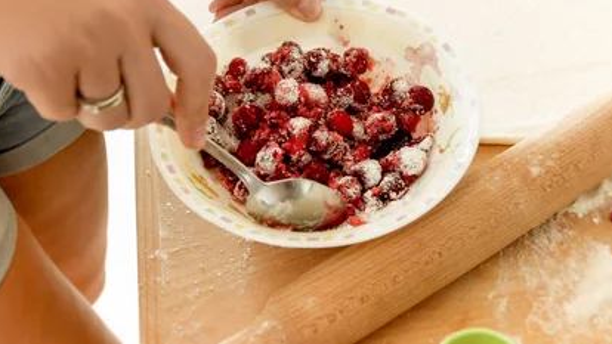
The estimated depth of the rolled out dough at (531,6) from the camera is 86.0 cm.
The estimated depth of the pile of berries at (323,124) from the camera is 69.0 cm.
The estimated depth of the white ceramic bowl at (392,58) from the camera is 74.4 cm.
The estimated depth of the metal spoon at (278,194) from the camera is 65.6 cm.
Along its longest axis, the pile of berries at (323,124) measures 14.1 cm.
